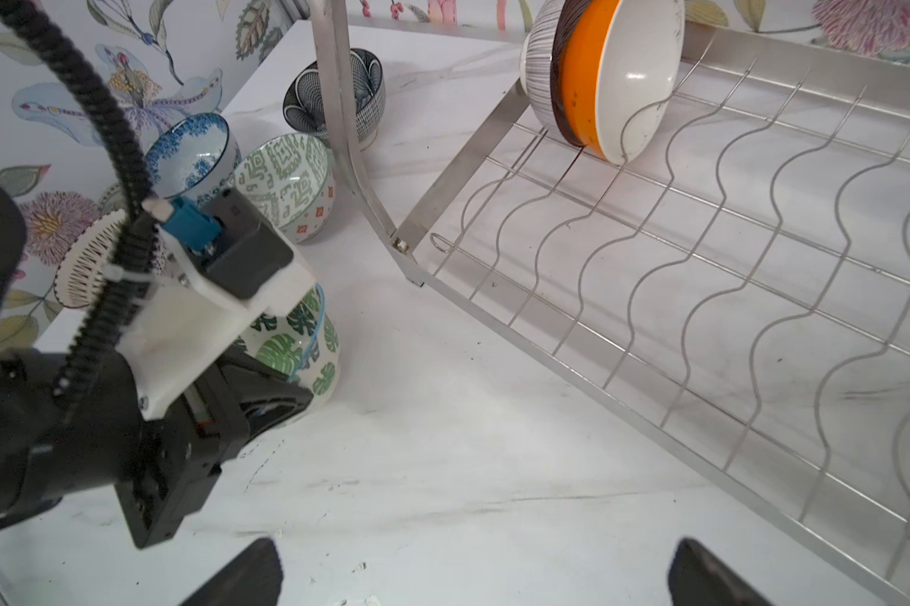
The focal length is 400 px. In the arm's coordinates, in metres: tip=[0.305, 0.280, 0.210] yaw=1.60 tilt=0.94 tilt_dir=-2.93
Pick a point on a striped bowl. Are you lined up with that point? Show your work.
Striped bowl: pixel (543, 55)
Going straight down, the gripper lands at: (539, 547)
Error right in the image ~ 0.037 m
Error up in the image ~ 0.290 m
Image right, in the arm's axes = (cos(yaw), sin(yaw)) = (cos(1.60), sin(1.60)) = (-0.029, 1.000)
Image up, in the arm's axes = (-sin(yaw), cos(yaw)) = (-1.000, -0.029)
Move = error right * image right + error up * image up = 0.037 * (-0.029, 1.000) + 0.290 * (-1.000, -0.029) = (-0.291, 0.029) m
New position = tip + move = (0.305, 0.280) + (-0.291, 0.029) = (0.014, 0.309) m
Length of the move = sqrt((-0.291)**2 + 0.029**2) = 0.292 m
Lined up (within 0.02 m)? 0.292 >= 0.02, so no
